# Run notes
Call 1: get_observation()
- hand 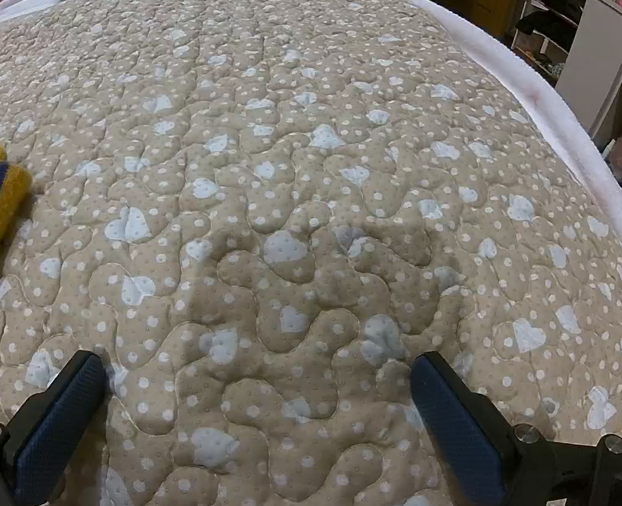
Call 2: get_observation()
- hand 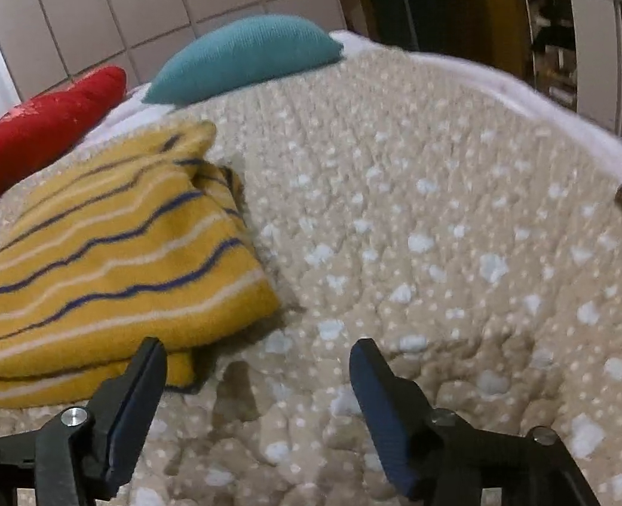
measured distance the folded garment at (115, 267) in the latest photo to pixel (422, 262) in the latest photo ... 16 cm.
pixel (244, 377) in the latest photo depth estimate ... 16 cm.
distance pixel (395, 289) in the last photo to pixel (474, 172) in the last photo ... 12 cm.
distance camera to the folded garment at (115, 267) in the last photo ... 17 cm.
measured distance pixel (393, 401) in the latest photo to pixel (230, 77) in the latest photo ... 72 cm.
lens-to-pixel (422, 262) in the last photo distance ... 19 cm.
